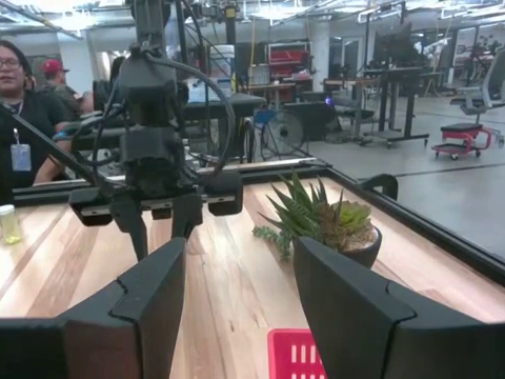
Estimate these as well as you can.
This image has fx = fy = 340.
> The potted plant should sit in the middle of the final image. Adding canvas is not allowed, only trimming: which side, left or right?
Left.
> Which gripper side, right or left, should face away from the potted plant for a sideways push, as the camera sees it?
Left.
